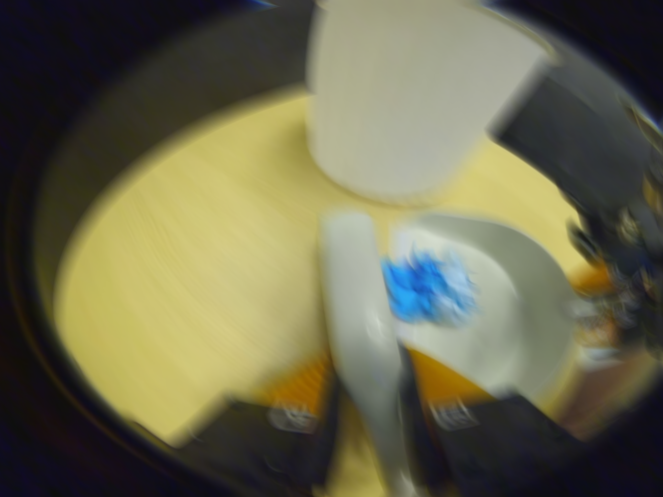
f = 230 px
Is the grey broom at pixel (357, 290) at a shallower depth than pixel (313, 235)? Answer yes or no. yes
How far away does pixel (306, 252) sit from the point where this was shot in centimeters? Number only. 21.4
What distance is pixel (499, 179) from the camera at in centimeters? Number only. 29.4
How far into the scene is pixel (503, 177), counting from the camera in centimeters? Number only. 29.9
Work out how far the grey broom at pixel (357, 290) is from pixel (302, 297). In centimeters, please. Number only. 8.1
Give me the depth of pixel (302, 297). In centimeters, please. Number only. 19.4
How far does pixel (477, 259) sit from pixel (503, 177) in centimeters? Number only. 24.5
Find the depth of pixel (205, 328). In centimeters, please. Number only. 17.1
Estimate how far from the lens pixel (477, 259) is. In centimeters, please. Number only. 20.8
